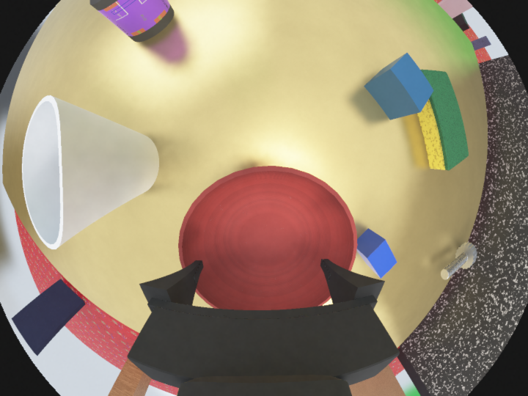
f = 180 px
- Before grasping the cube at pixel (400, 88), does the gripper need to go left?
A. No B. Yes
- A
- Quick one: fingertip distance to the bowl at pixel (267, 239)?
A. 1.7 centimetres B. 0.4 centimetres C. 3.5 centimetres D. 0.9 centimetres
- C
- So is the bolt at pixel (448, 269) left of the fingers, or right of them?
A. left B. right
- B
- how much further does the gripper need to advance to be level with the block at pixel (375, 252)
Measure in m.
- 0.008 metres.
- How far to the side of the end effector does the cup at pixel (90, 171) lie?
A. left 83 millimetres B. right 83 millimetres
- A
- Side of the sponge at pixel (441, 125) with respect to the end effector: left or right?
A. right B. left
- A
